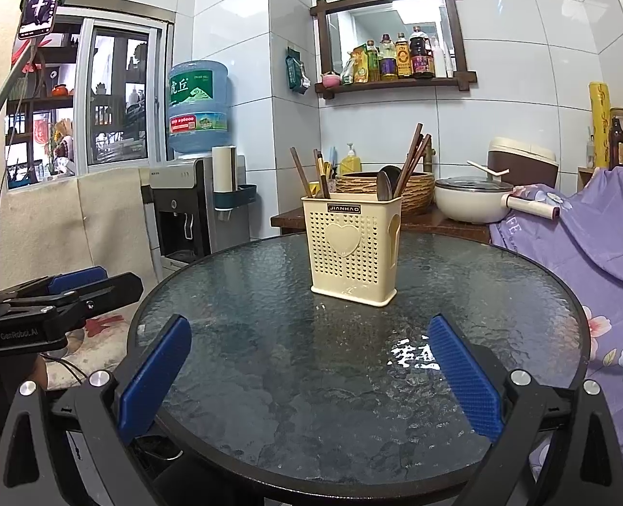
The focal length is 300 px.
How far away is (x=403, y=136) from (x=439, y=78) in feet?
1.078

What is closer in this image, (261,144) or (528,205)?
(528,205)

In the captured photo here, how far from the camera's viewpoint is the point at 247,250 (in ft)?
2.450

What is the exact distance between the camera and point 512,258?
55.3 centimetres

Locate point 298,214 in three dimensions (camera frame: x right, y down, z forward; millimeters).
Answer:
(-53, -151, 1156)

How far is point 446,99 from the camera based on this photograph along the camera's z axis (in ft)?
3.587

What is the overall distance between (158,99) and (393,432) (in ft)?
4.834

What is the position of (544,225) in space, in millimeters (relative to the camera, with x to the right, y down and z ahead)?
(662, -63, 647)

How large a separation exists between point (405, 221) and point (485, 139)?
1.999ft

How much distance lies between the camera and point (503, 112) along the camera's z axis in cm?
98.6

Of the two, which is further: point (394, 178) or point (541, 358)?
point (394, 178)

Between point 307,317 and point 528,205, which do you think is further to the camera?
point 528,205

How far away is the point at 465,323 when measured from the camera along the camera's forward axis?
0.357m

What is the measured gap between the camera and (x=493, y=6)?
799 mm

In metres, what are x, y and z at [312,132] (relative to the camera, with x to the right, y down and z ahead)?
(0.008, -0.588, 1.364)

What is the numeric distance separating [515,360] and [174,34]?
1700mm

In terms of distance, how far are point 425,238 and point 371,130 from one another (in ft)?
2.524

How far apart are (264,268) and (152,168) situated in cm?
83.0

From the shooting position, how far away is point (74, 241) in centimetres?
86.5

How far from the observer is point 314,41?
1.266m

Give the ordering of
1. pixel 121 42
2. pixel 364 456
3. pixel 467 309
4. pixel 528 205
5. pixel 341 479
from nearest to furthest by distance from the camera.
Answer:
pixel 341 479 < pixel 364 456 < pixel 467 309 < pixel 528 205 < pixel 121 42

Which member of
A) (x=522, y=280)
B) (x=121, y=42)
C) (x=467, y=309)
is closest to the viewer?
(x=467, y=309)

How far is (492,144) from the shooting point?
36.98 inches
